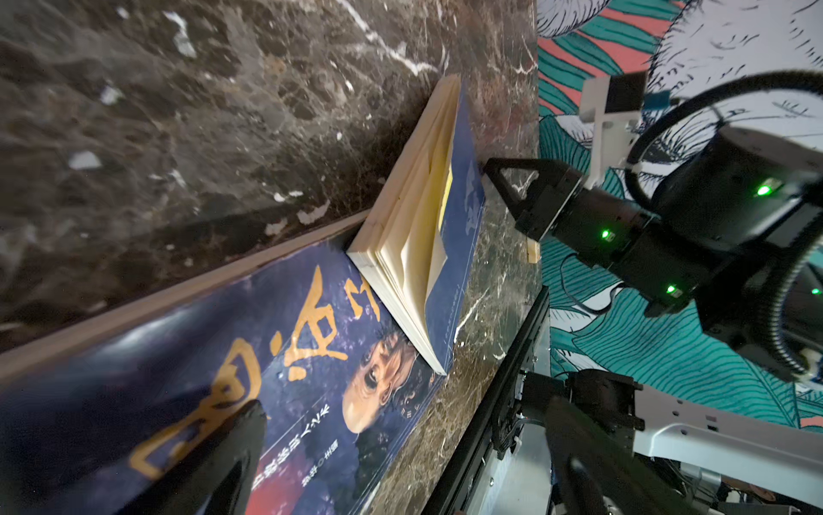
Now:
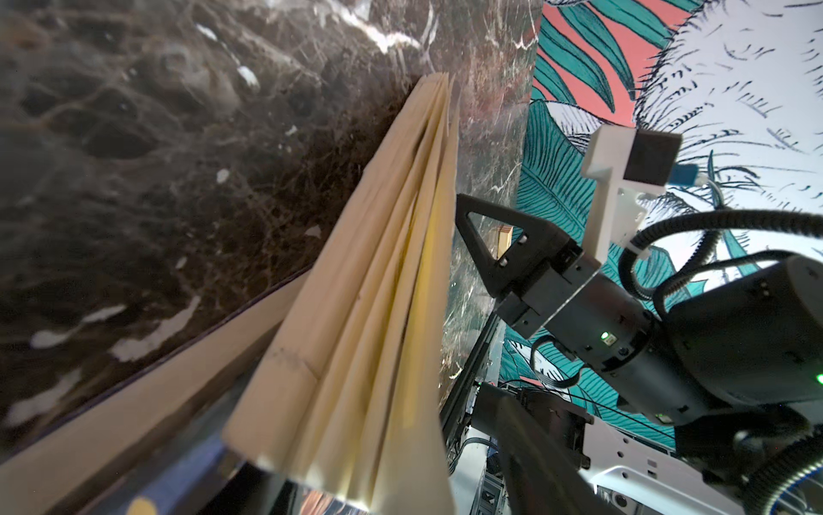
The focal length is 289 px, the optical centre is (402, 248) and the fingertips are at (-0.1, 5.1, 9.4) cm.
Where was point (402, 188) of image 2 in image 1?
[432, 147]
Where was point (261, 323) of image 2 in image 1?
[357, 219]
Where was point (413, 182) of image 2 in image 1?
[442, 144]
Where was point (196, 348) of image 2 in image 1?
[329, 226]
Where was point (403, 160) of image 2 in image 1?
[434, 133]
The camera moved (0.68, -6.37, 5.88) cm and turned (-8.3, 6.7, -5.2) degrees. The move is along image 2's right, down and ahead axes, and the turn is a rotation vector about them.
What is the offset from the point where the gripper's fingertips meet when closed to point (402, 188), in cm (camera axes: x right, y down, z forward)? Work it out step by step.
Same point in image 1: (432, 147)
Lens distortion: small, but non-square pixels can throw off triangulation
Depth by eye ≈ 12.0 cm
Right of the camera ≈ 0.0 cm
Down from the camera ≈ -2.3 cm
Offset = (right, down, depth) - fingertips = (0.0, -2.3, 12.0) - (-0.1, 5.1, 9.4) = (0.1, -7.4, 2.6) cm
If I closed now, would that point be between the fingertips? no
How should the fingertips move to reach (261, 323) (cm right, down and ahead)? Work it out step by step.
Same point in image 1: (357, 219)
Lens distortion: small
Corrected for the turn = (357, 219) rotated by (8.3, -6.7, 5.2) degrees = (325, 169)
Disparity in y = 169 - 323 = -154 px
Pixels from centre = 169 - 248 = -79 px
Depth = (focal length · move down - pixels from centre · move ahead) / disparity = (289 · (-6.37) - (-79) · 5.88) / (-154) = (-1840.93 - (-464.52)) / (-154) = -1376.41 / (-154) = 8.9 cm
Right of the camera = (x - centre x) · depth / focal length = (261 - 402) · 8.9 / 289 = -4.3 cm
Down from the camera = (y - centre y) · depth / focal length = (323 - 248) · 8.9 / 289 = 2.3 cm
Offset = (right, down, depth) - fingertips = (-4.3, 2.3, 8.9) - (-0.1, 5.1, 9.4) = (-4.2, -2.8, -0.5) cm
If I closed now, would that point be between the fingertips? no
